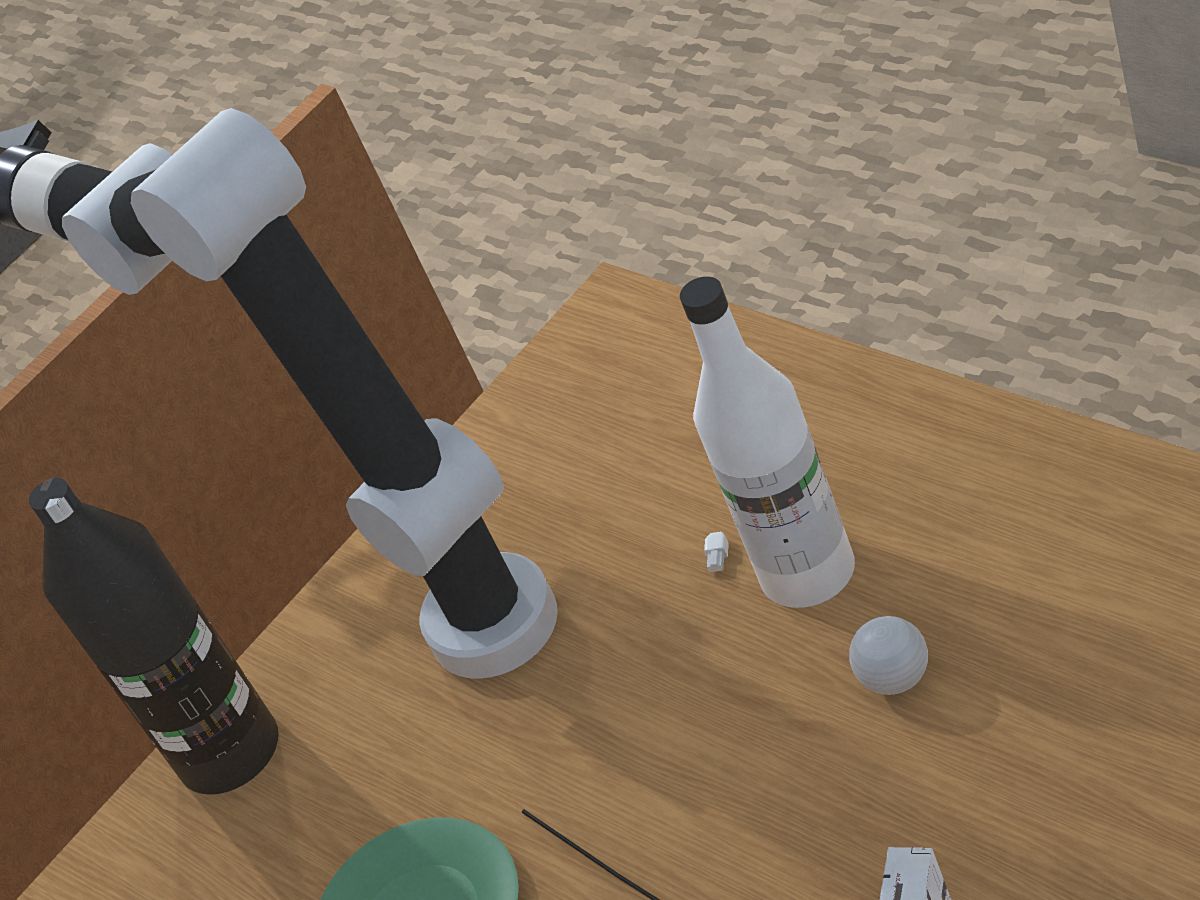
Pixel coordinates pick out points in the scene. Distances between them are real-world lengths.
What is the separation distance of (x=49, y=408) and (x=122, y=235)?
14.97 inches

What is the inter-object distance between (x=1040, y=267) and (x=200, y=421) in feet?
3.856

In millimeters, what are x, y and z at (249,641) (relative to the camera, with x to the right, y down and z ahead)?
(-356, 195, 2399)

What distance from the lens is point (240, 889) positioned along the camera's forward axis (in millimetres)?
1783

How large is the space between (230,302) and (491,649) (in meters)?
0.579

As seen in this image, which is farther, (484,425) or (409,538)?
(484,425)

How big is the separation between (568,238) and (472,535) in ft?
5.040

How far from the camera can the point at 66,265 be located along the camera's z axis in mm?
3609

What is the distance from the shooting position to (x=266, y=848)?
180.3 cm

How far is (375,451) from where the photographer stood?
1713 mm

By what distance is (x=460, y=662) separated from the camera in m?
1.839

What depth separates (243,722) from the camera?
6.001ft

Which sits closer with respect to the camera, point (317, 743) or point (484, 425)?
point (317, 743)

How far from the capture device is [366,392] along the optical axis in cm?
169.0

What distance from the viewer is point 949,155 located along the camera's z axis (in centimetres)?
314.8

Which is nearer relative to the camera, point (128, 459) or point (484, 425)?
point (484, 425)

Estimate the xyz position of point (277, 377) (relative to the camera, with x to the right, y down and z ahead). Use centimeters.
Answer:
(-31.7, -7.1, 232.2)
